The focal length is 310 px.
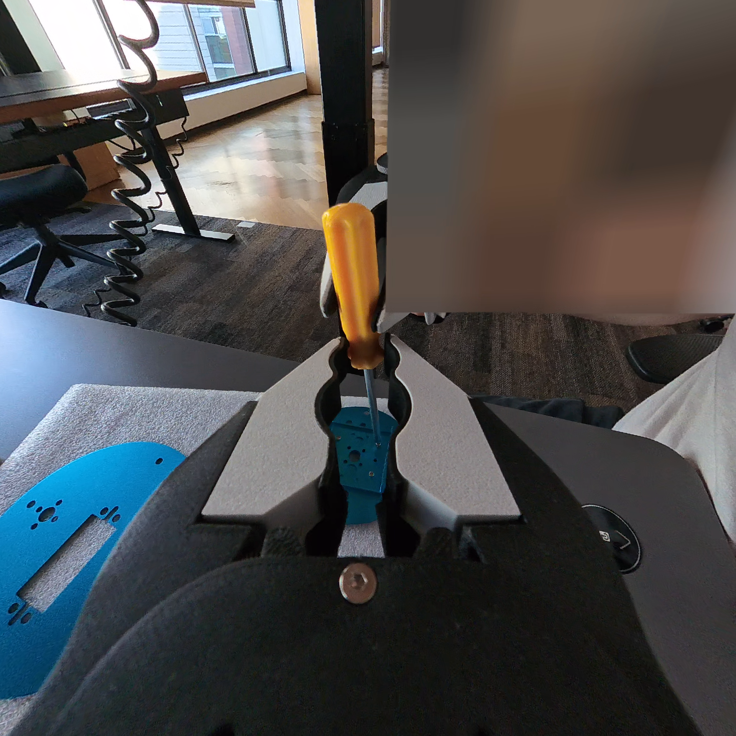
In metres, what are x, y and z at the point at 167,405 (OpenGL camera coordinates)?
(-0.153, -0.029, -0.235)

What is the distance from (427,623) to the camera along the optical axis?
0.046 metres

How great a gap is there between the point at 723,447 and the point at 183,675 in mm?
314

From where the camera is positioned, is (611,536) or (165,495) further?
(611,536)

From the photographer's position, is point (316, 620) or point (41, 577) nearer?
point (316, 620)

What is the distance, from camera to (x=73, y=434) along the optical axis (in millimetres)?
219

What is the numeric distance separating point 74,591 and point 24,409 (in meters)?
0.165

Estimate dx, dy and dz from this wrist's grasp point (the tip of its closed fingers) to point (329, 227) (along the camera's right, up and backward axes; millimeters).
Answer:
(-12, 32, 52)

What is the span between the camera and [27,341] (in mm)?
293

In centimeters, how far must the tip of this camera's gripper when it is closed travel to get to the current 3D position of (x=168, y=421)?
17.1

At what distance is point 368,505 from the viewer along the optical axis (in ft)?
0.597

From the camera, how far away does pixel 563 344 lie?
1.285m

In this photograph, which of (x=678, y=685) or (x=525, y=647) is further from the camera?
(x=678, y=685)

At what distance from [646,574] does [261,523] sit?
0.207 m

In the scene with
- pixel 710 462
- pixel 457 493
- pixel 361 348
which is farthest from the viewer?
pixel 710 462

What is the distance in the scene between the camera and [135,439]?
0.709 ft

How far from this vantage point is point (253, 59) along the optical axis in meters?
4.744

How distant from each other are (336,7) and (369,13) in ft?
0.139

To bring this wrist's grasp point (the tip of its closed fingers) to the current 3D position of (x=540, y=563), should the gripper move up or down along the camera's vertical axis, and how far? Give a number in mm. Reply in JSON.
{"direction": "down", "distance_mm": 50}

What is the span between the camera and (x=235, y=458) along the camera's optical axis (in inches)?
3.02

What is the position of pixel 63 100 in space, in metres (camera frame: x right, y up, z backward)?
(-0.931, 0.816, -0.943)

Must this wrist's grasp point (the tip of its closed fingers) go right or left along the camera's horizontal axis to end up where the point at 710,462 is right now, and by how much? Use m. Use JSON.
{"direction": "right", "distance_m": 0.233}

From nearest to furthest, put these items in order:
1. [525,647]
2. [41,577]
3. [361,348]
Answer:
[525,647]
[361,348]
[41,577]

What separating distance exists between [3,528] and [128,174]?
3.696m

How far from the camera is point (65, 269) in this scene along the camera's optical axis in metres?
1.717

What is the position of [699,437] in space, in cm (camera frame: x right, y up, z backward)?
(24.3, -5.1, -22.6)

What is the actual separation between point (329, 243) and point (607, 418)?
42.3cm
